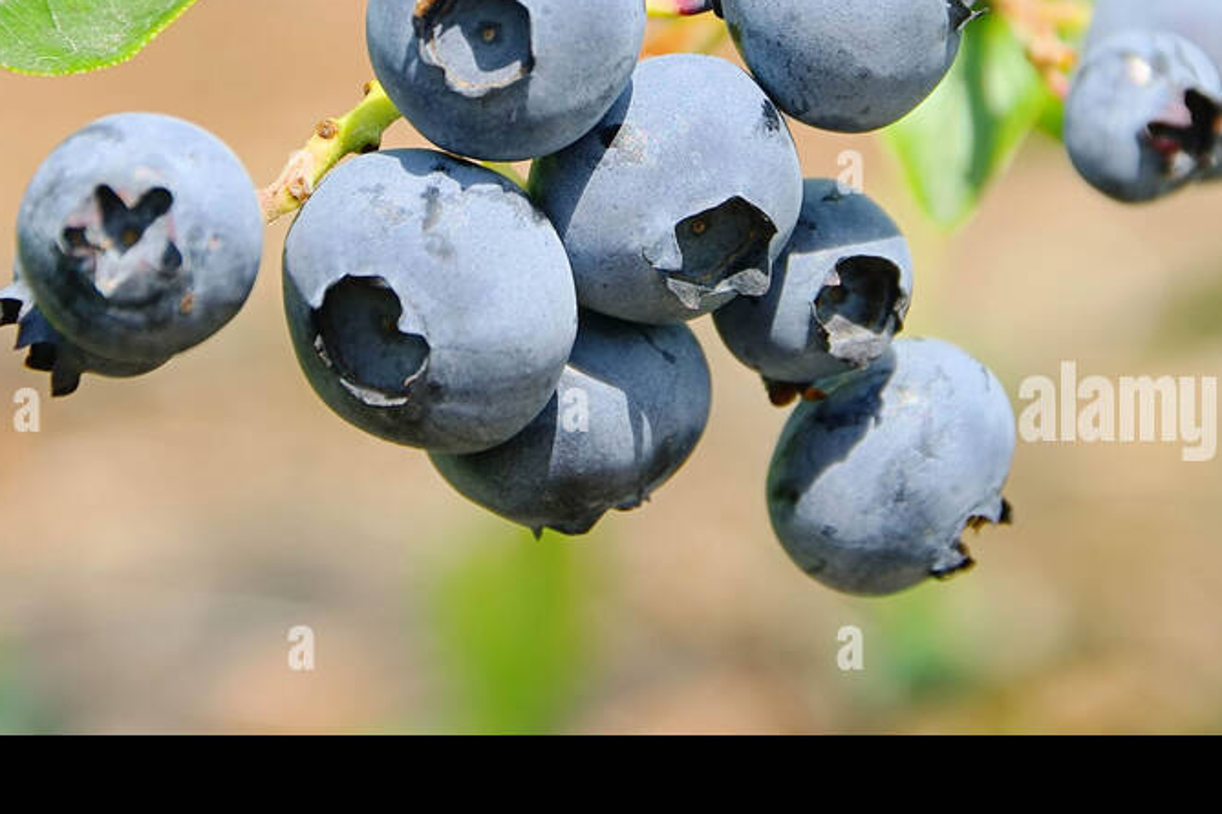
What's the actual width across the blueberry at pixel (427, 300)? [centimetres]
1.5 cm
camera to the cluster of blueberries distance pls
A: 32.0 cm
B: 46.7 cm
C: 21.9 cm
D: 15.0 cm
D
